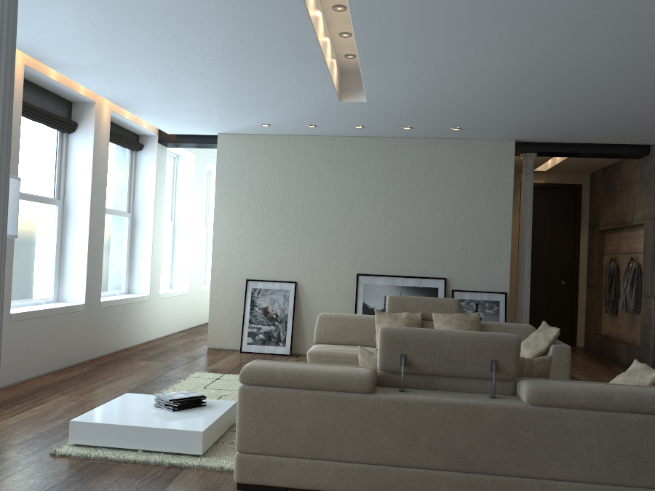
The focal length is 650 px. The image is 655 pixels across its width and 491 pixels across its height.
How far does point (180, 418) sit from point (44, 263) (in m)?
3.56

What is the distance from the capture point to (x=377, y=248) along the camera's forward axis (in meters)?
8.69

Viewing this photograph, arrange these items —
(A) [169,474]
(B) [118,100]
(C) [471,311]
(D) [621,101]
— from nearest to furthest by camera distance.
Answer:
(A) [169,474] < (D) [621,101] < (B) [118,100] < (C) [471,311]

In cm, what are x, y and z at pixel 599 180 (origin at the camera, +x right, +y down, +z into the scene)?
(448, -108, 1074)

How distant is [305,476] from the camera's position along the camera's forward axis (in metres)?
3.54

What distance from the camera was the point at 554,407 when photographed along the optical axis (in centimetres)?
344

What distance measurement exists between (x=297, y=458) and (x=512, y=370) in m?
1.29

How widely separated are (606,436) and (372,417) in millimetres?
1213

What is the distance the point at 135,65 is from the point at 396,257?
169 inches

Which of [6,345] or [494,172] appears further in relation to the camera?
[494,172]

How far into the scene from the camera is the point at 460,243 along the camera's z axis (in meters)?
8.57

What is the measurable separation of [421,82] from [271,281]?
381 centimetres

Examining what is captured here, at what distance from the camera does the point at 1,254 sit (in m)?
1.81

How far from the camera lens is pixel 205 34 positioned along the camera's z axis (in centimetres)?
493

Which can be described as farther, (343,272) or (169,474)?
(343,272)

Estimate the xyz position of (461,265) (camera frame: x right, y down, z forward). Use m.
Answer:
(1.77, 0.27, 8.56)

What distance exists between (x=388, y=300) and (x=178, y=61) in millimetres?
3361

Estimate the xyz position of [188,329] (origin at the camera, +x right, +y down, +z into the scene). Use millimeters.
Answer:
(-2365, 1439, 10961)

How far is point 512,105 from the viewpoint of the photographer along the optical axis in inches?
266

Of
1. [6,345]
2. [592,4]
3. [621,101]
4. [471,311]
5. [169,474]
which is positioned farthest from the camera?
[471,311]

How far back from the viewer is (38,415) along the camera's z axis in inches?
195

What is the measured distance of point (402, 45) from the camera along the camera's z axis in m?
5.01

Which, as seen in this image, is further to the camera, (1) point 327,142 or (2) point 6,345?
(1) point 327,142
